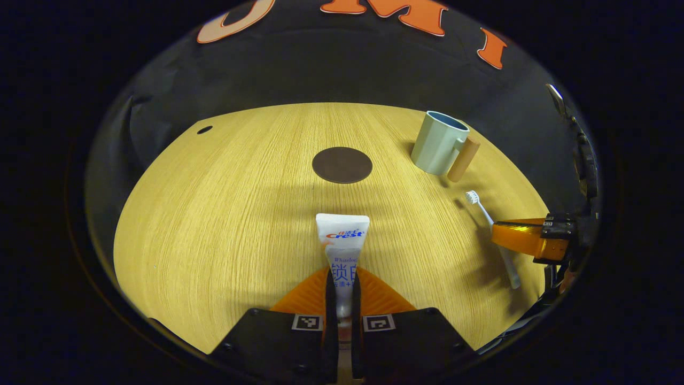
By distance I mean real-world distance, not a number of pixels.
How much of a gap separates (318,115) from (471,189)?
384mm

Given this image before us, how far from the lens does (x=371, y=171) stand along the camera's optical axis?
0.796ft

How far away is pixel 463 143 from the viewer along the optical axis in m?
0.18

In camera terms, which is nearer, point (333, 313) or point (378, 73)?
point (333, 313)

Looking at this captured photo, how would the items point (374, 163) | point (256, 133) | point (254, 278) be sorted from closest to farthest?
point (254, 278), point (374, 163), point (256, 133)

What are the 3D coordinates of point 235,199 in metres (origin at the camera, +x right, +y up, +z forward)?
(-0.141, -0.003, 0.194)

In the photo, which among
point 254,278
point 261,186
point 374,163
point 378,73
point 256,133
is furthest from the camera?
point 378,73

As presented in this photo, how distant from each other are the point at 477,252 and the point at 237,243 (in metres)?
0.29

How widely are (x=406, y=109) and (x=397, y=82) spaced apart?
11.4 centimetres

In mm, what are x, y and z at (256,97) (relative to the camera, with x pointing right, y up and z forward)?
(-268, 355, 397)

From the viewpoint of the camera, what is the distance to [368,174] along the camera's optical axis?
0.24m

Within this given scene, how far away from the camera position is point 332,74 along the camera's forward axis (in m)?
0.37

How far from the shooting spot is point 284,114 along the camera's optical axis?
38.4 centimetres

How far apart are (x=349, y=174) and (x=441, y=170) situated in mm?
152

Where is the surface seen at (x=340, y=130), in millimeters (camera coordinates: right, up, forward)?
(-5, 153, 323)

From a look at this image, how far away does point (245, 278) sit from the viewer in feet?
0.43

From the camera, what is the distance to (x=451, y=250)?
0.16 meters

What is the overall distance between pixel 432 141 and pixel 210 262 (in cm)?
33.7

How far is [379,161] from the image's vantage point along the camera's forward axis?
26.1 cm

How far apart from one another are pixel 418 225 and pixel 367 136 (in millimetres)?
220

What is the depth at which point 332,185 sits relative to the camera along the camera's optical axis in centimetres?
22.0

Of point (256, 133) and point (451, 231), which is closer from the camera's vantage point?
point (451, 231)

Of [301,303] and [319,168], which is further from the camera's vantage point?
[319,168]
